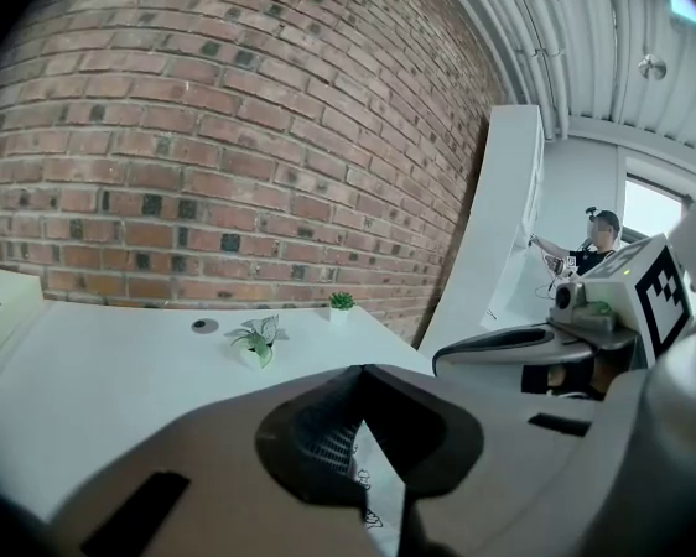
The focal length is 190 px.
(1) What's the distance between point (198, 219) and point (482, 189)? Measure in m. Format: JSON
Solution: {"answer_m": 1.139}
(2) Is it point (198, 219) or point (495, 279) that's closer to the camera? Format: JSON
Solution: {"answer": "point (198, 219)"}
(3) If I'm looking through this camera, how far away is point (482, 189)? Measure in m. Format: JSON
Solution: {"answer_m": 0.766}
